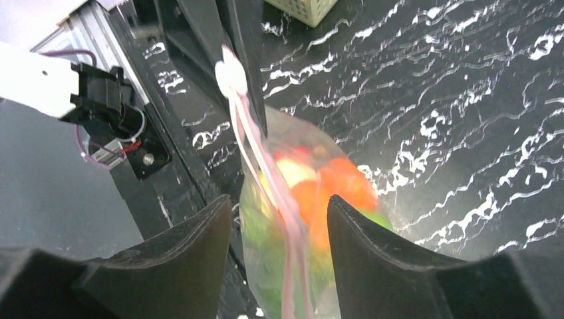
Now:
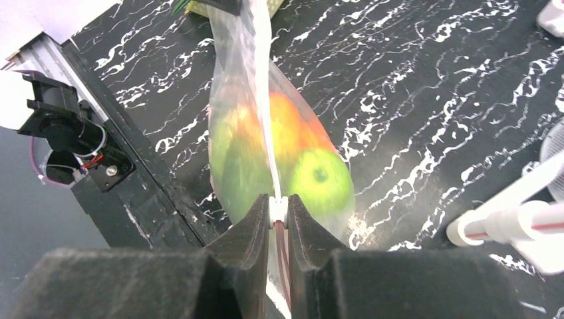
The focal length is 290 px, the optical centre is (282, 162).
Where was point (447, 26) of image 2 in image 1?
[550, 40]
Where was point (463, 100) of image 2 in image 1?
[549, 138]
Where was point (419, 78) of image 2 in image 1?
[498, 103]
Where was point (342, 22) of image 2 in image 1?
[415, 20]
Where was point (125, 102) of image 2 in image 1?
[166, 87]
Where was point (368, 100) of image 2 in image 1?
[430, 121]
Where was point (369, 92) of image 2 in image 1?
[433, 113]
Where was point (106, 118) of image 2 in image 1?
[146, 101]
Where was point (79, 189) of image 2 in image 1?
[117, 172]
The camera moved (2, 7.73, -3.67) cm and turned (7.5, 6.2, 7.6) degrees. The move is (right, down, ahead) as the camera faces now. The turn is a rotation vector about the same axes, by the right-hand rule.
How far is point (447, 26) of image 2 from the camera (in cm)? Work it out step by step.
Same point in image 1: (550, 40)
Lens distortion: small
Corrected for the turn = (550, 40) rotated by (-7.5, -6.2, -7.6) degrees = (473, 63)
Shift in y = 63 - 26 = 37 px
Pixels from centre = 63 - 162 = -99 px
Depth = (focal length × move down - pixels from centre × move ahead) / shift = (290 × 7.73 - (-99) × (-3.67)) / 37 = (2241.7 - 363.33) / 37 = 1878.37 / 37 = 50.8 cm
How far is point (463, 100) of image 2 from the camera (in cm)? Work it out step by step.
Same point in image 1: (549, 138)
Lens distortion: small
Corrected for the turn = (549, 138) rotated by (-7.5, -6.2, -7.6) degrees = (492, 146)
Shift in y = 146 - 100 = 46 px
Pixels from centre = 146 - 162 = -16 px
Depth = (focal length × move down - pixels from centre × move ahead) / shift = (290 × 7.73 - (-16) × (-3.67)) / 46 = (2241.7 - 58.72) / 46 = 2182.98 / 46 = 47.5 cm
